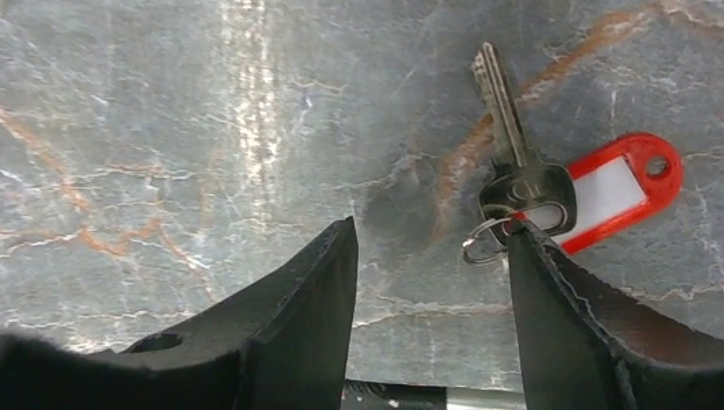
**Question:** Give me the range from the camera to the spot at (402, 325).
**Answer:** ~17.5 centimeters

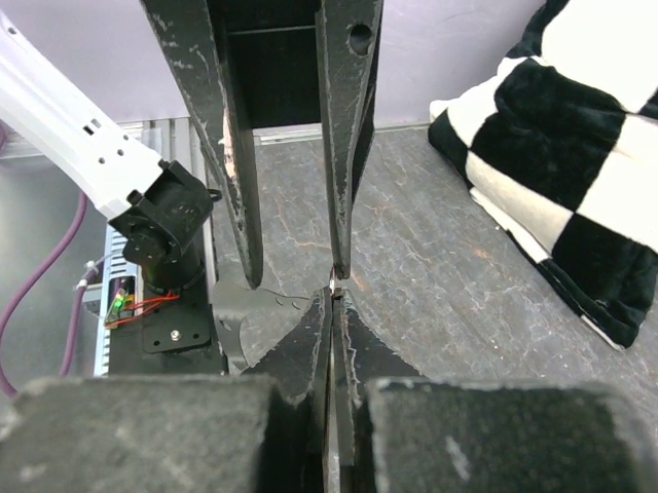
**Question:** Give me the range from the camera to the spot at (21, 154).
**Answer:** ~64.3 centimeters

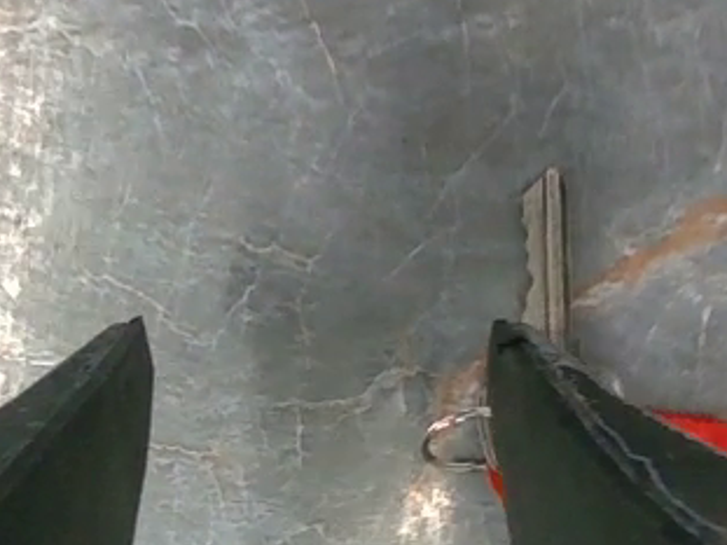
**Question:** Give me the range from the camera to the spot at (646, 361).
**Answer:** ~17.9 centimeters

